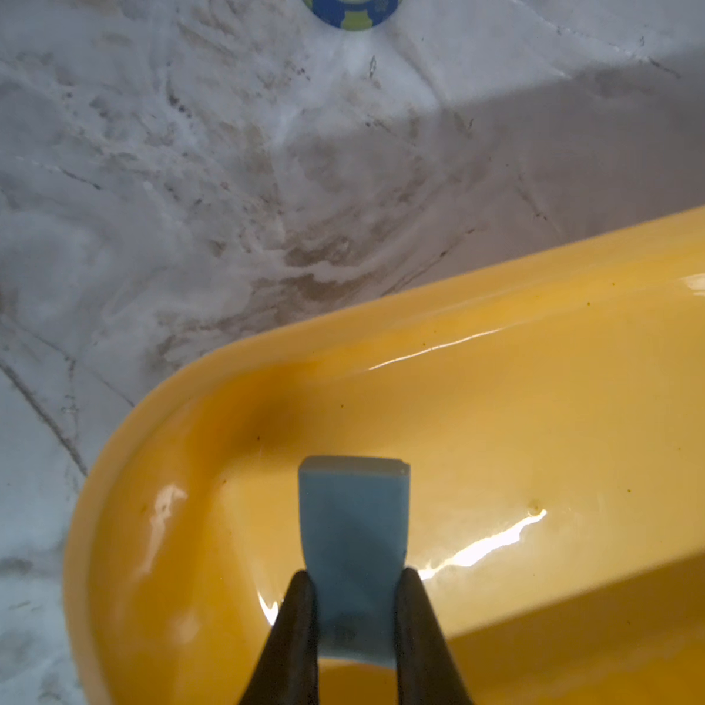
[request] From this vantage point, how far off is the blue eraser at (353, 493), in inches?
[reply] 3.2 inches
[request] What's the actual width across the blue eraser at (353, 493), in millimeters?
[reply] 21 millimeters
